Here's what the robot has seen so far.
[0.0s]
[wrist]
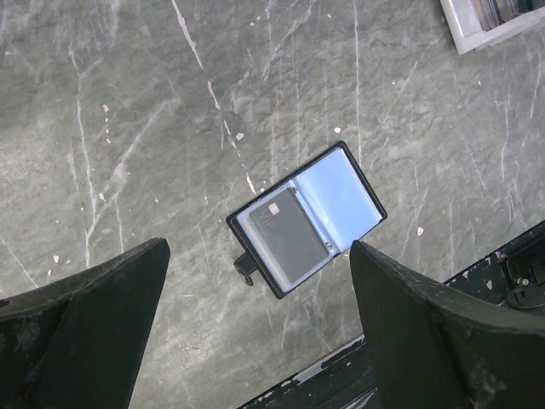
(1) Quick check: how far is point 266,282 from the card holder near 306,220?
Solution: ~78 mm
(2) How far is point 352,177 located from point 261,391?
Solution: ~247 mm
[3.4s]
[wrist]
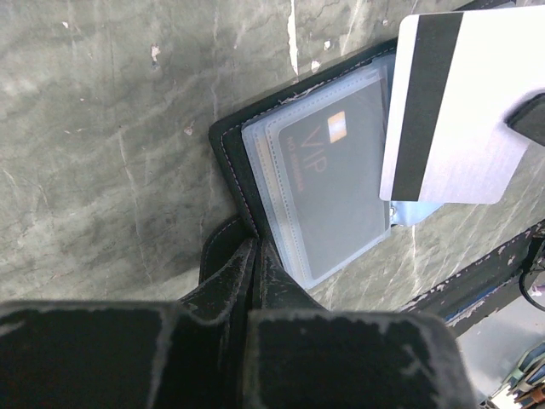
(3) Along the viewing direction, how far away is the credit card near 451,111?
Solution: ~126 mm
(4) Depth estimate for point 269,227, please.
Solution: ~141 mm
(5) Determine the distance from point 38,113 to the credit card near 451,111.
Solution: ~138 mm
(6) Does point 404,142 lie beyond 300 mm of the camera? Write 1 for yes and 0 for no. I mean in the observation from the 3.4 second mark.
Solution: 0
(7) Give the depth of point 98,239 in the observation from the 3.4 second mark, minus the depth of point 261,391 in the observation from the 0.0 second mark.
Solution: -228 mm
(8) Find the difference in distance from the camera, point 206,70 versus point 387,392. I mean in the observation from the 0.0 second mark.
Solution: ~236 mm
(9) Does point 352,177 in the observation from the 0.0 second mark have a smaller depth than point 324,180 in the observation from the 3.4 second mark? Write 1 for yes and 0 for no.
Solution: 0
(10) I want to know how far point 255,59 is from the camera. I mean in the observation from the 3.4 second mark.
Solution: ~114 mm
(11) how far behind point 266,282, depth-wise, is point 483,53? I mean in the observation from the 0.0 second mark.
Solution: ~91 mm
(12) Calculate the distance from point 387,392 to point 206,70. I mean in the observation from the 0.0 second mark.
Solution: ~323 mm
